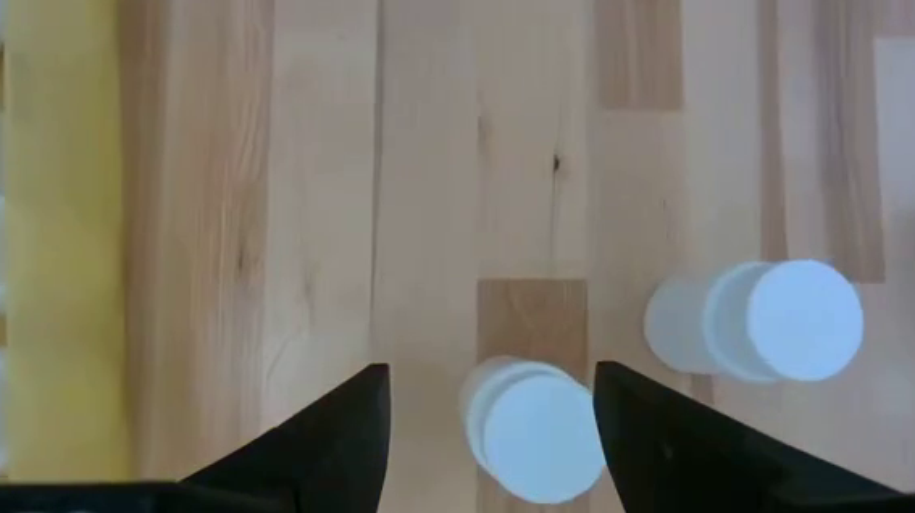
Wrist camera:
The estimated width of the cap at (804,300) is 3 centimeters.
From the lens, the cap at (804,300) is about 15 centimeters away.
